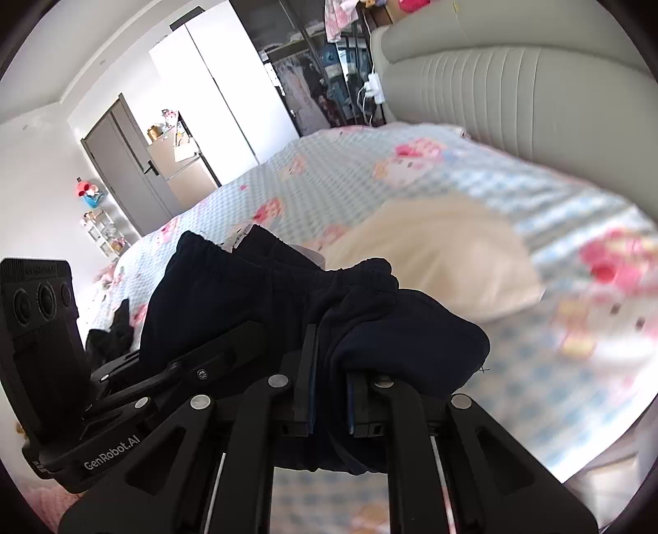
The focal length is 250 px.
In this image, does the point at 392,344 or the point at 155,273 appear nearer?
the point at 392,344

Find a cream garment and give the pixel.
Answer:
(436, 254)

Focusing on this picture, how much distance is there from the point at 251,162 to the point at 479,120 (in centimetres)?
182.1

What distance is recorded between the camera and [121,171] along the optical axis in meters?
2.112

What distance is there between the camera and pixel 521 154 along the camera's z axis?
405mm

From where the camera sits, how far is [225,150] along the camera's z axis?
181.3 centimetres

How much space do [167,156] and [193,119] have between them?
1.496ft

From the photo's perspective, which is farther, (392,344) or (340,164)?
(340,164)

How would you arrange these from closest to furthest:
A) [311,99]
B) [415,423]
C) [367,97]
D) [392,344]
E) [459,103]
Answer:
[415,423]
[392,344]
[459,103]
[367,97]
[311,99]

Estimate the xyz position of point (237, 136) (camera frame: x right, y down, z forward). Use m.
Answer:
(-0.729, -1.057, 1.754)

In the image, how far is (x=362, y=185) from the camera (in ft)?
2.028

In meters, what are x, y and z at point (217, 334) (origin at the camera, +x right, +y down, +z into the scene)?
(-0.051, 0.031, 0.106)

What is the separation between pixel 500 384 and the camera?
17.3 cm

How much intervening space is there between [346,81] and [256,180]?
1.329 m

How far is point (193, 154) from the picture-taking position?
1795mm

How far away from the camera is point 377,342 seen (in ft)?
0.277

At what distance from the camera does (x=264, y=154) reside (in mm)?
1890

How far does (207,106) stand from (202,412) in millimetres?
2196
